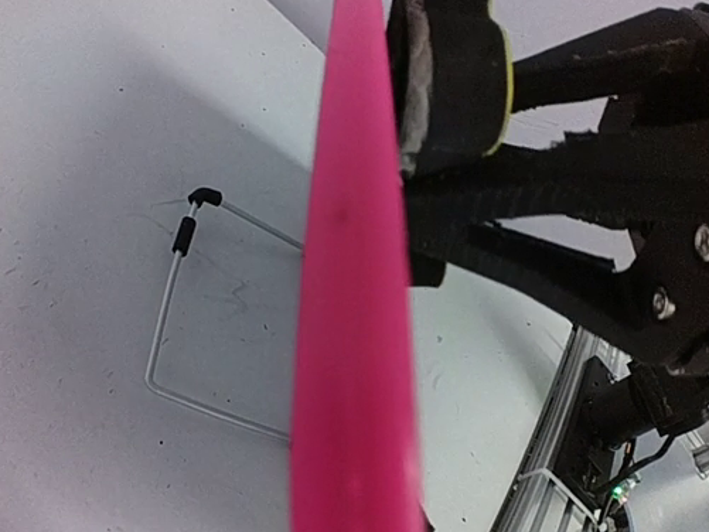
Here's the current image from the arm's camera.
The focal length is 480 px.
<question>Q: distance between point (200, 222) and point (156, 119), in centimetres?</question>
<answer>11.3 cm</answer>
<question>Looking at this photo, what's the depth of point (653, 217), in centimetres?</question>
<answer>7.4 cm</answer>
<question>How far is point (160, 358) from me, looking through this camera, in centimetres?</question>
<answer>26.9 cm</answer>
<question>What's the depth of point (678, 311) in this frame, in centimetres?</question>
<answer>9.0 cm</answer>
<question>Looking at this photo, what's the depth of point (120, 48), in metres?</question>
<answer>0.403 m</answer>
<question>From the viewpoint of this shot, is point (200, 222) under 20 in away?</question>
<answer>yes</answer>
